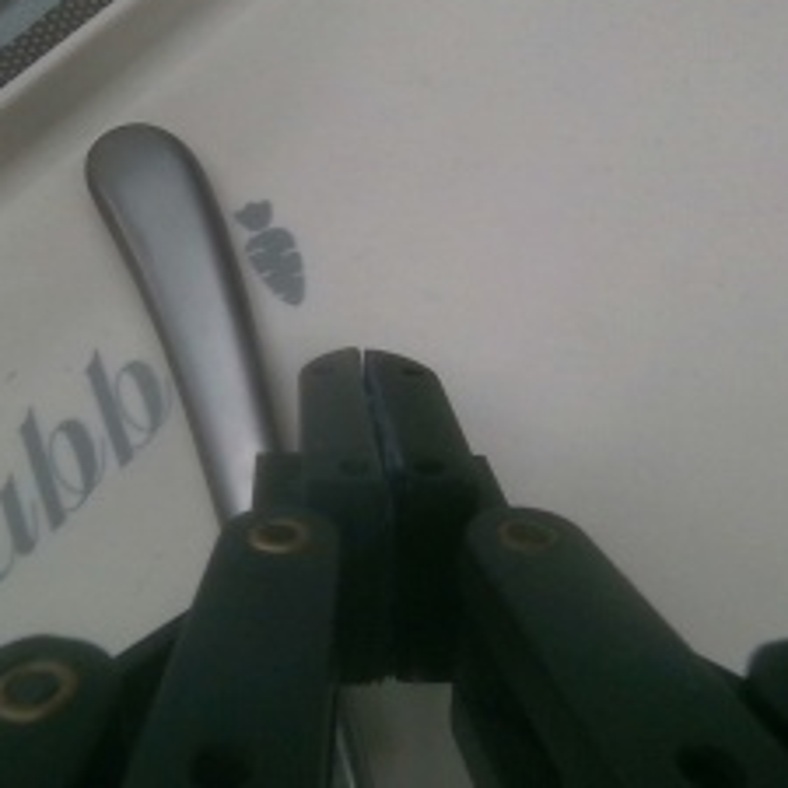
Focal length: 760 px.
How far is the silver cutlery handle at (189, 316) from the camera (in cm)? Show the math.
Real span ≈ 1.4 cm
Endpoints: (159, 329), (244, 295)
Span in the image = sqrt((244 - 159)^2 + (329 - 295)^2) = 92 px
Depth = focal length * real span / span in the image = 760 * 1.4 / 92 = 11.6 cm
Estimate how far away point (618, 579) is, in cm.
6.5
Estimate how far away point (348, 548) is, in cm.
7.6
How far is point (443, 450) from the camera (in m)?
0.081
